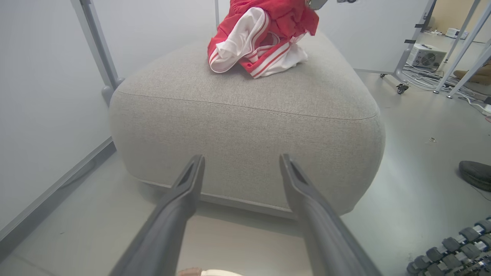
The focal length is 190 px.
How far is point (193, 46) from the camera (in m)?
0.52
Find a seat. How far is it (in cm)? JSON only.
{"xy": [246, 126], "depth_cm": 31.4}
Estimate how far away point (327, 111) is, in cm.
30.1
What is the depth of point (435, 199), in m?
0.57
